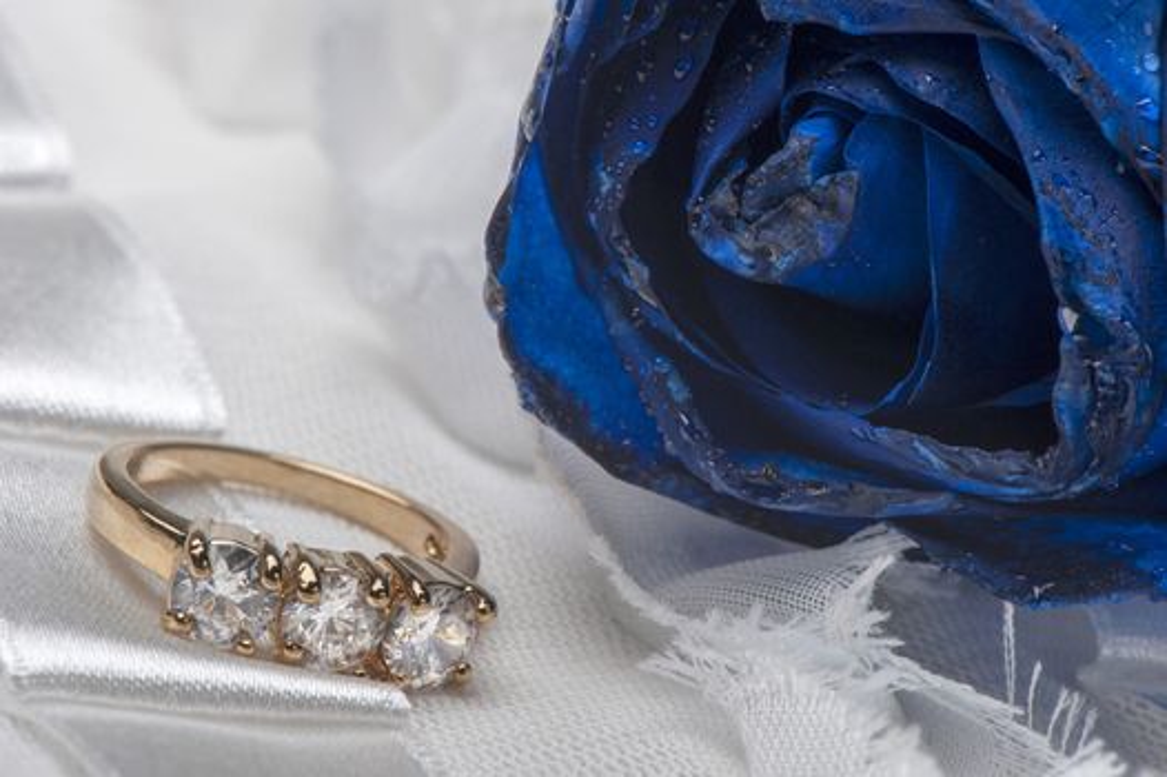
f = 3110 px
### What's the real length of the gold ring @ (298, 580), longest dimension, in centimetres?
2.1

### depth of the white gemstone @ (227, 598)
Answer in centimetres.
16.0

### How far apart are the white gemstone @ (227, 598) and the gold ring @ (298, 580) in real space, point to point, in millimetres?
4

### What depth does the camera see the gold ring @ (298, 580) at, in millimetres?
160

